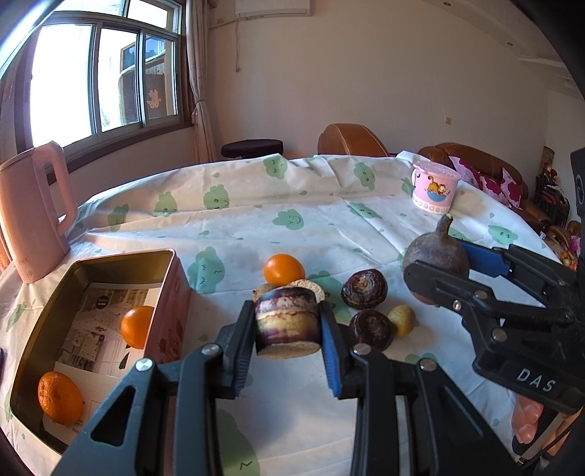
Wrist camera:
Estimate the camera's range to the stemmed fruit at column 437, row 256. (Unit: centimetres) Return JSON.
Answer: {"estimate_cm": 10.5}
Could you tell me how far apart point column 211, row 124 and the pink tin box at column 172, row 256 really are? (Unit: centimetres) Return JSON.
Answer: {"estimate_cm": 241.3}
distance camera the pink tin box at column 172, row 256
(Unit: centimetres) Return JSON.
Answer: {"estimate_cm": 17.6}
how far away is point column 211, row 124 from the camera in this shot
(Unit: centimetres) Return JSON.
Answer: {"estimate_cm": 203.7}
What's nearer the camera in this picture, the pink cartoon cup at column 435, row 187 or point column 263, row 360? Return JSON.
Answer: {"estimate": "point column 263, row 360"}
